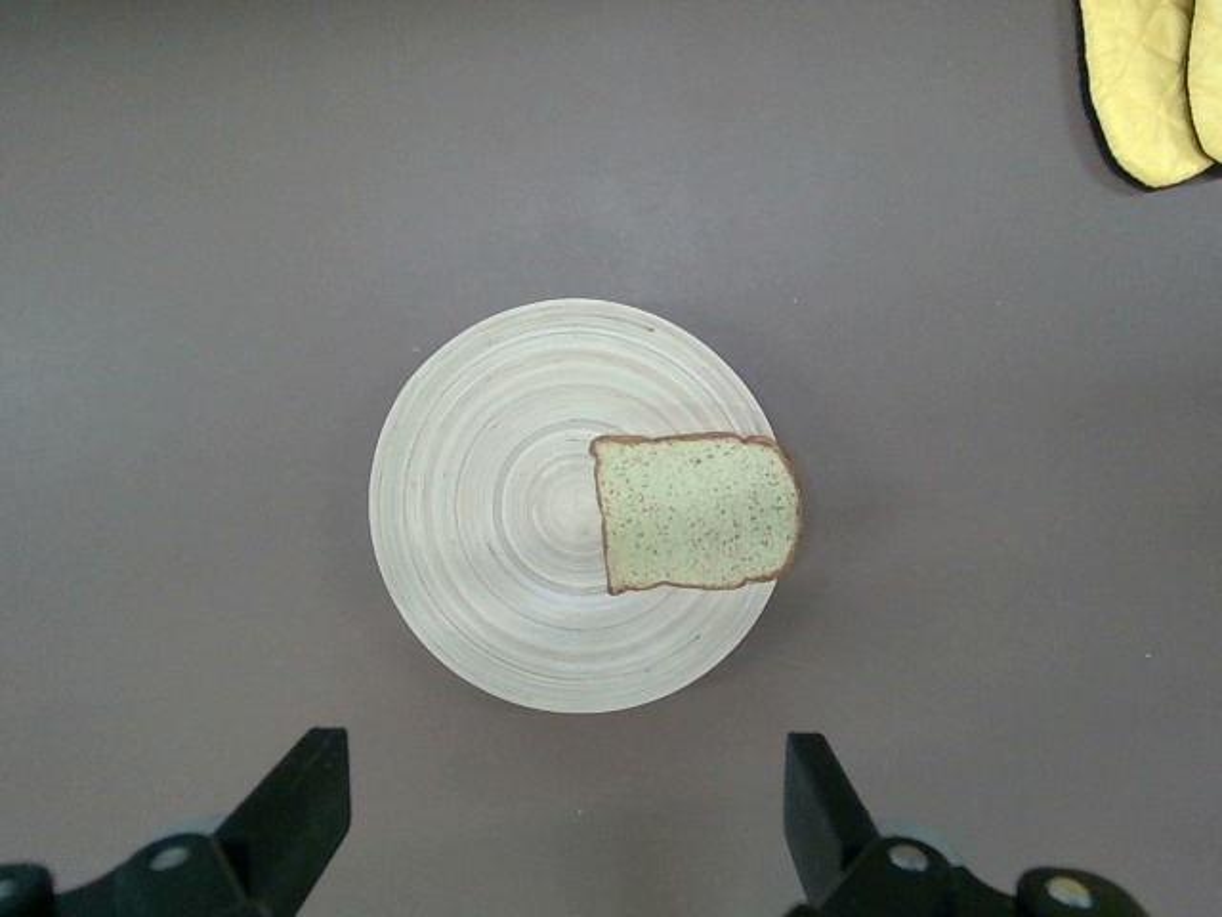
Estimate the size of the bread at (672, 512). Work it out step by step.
True size ≈ 13.7 cm
Edges: (602, 515), (799, 507)
Size in the image = sqrt((799 - 602)^2 + (515 - 507)^2) = 197 px
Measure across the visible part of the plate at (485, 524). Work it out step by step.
True size ≈ 29.8 cm
Edges: (568, 300), (573, 711)
Size in the image = sqrt((573 - 568)^2 + (711 - 300)^2) = 411 px
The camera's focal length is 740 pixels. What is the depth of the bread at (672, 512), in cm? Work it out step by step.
Distance from the camera = focal length * true size / size in the image = 740 * 13.7 / 197 = 51.5 cm
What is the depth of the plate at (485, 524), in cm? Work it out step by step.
Distance from the camera = focal length * true size / size in the image = 740 * 29.8 / 411 = 53.7 cm
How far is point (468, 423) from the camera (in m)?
0.533
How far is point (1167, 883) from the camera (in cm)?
58.5
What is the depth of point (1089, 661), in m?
0.562
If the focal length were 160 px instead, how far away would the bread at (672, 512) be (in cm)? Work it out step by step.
Distance from the camera = focal length * true size / size in the image = 160 * 13.7 / 197 = 11.1 cm
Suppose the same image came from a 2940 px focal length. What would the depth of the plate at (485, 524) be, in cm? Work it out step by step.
Distance from the camera = focal length * true size / size in the image = 2940 * 29.8 / 411 = 213.2 cm
